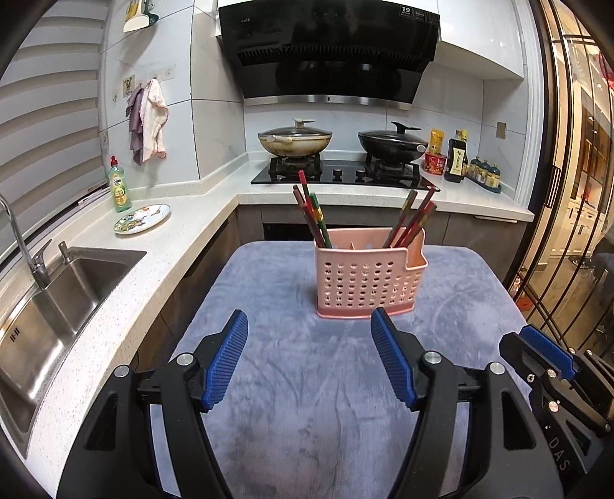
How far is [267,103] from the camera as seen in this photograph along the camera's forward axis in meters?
1.075

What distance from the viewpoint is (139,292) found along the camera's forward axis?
0.352 m

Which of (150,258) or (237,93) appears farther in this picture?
(237,93)

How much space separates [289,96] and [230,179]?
54.8 centimetres

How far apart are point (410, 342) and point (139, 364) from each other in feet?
1.430

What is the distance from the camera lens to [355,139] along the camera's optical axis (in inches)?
47.32

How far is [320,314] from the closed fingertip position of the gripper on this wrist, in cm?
29.6

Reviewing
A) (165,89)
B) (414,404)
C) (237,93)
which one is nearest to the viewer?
(414,404)

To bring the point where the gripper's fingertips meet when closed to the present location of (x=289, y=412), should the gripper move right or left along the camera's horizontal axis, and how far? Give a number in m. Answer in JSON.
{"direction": "left", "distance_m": 0.024}

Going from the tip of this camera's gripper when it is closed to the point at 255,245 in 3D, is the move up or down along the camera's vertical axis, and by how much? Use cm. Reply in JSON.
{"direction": "up", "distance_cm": 4.4}

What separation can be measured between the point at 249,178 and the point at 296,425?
0.920 meters

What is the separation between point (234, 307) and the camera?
1.417 feet

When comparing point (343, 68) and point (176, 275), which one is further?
point (343, 68)

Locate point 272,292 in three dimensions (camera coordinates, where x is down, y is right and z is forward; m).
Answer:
(0.088, -0.072, 0.467)

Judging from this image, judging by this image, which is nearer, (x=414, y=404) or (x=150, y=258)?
(x=414, y=404)

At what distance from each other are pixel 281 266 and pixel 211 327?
0.219 m

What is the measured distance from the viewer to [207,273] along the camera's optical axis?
59.9cm

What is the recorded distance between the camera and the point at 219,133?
88.5 centimetres

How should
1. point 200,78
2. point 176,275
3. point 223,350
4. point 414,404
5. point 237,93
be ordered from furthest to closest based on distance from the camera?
1. point 237,93
2. point 200,78
3. point 176,275
4. point 223,350
5. point 414,404

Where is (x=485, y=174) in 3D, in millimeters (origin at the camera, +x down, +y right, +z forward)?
(-406, 967, 969)

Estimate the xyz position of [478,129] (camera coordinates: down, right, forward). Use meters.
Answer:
(-0.758, 1.078, 1.058)

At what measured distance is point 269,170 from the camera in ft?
3.177

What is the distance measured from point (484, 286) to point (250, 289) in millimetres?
538

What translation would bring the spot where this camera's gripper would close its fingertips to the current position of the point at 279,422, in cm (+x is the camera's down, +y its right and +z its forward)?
(19.2, -3.6, 11.6)

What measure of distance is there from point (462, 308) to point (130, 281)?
0.676m

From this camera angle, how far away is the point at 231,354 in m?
0.092

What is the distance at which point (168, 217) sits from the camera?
63.1cm
